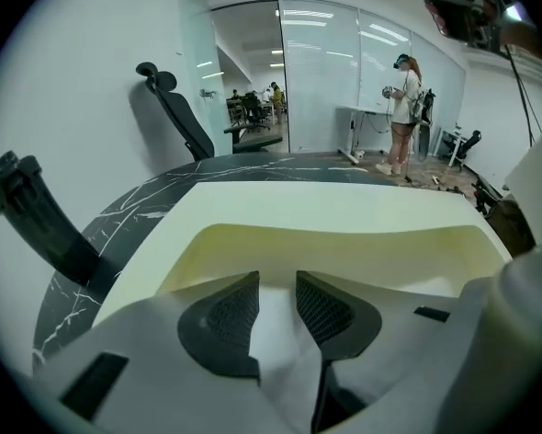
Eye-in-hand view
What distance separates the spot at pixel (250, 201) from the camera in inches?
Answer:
4.4
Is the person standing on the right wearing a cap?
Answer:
Yes, they are wearing a dark cap.
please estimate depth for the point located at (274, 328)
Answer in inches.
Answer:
3.8
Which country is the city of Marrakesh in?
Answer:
Morocco
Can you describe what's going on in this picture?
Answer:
A gripper with two dark textured fingertips is over a pale open container on a dark marbled table, in an office with glass partitions and people in the background.
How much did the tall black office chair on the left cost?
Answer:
The photo can't tell.
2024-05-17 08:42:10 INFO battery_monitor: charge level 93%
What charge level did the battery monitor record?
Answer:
It recorded a charge level of 93%.
